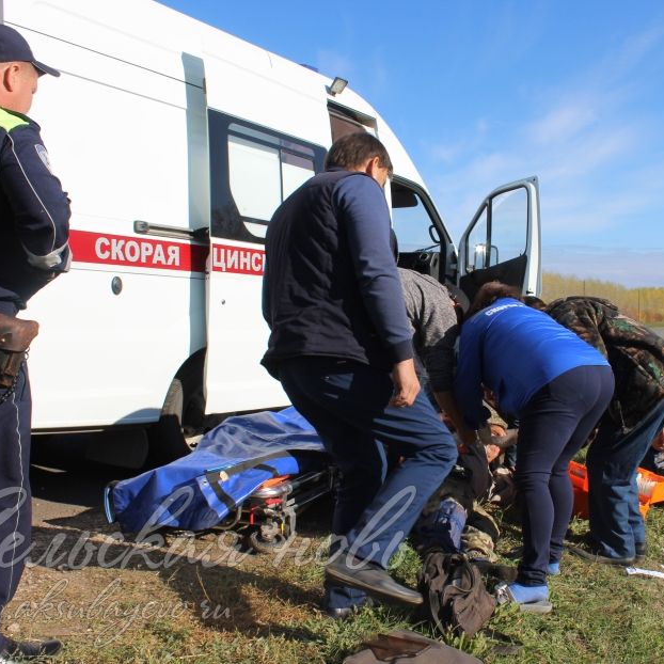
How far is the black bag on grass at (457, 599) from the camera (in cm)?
260.4
